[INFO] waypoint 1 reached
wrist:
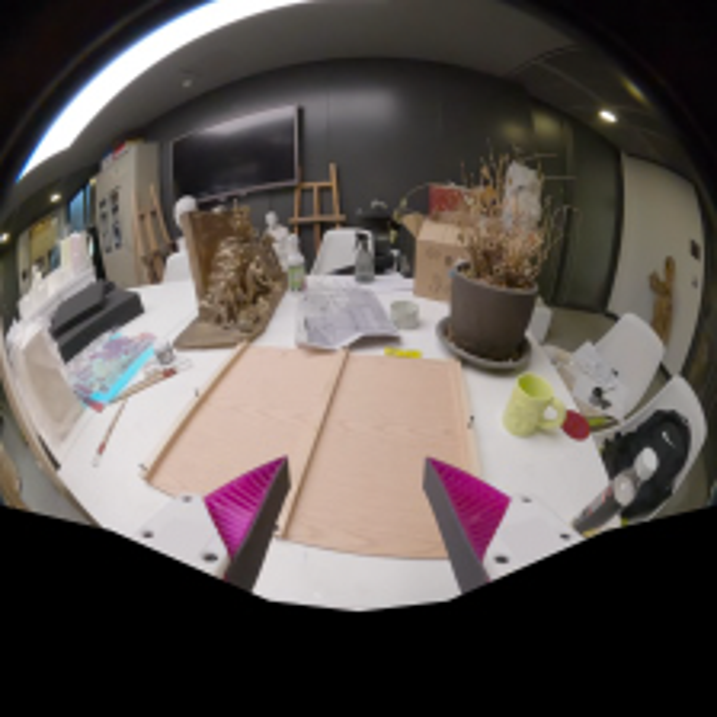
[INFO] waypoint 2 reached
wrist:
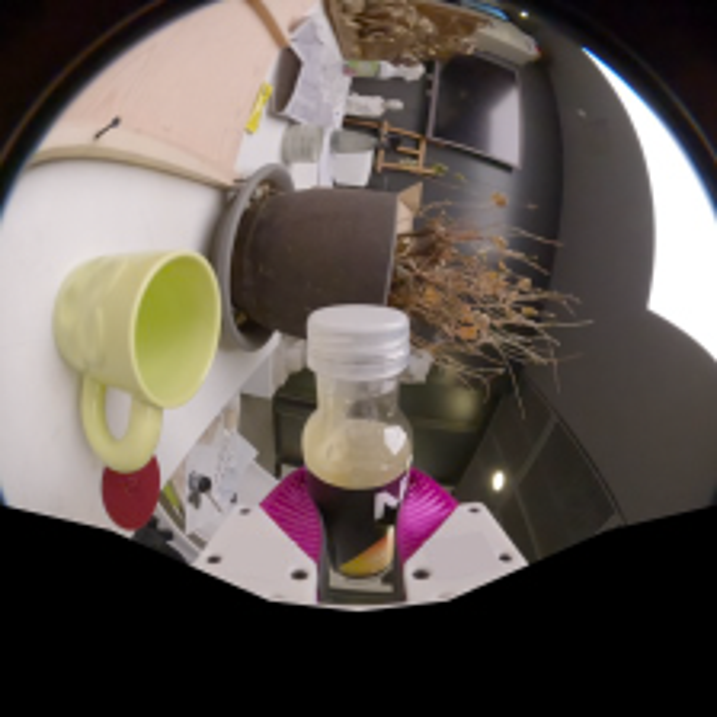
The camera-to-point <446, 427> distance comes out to 331 cm.
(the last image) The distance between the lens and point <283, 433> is 349 cm.
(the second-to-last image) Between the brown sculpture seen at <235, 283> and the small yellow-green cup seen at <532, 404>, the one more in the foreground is the small yellow-green cup.
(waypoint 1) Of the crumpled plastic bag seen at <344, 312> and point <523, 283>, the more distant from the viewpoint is the crumpled plastic bag seen at <344, 312>.
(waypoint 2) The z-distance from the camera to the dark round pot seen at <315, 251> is 28 cm.
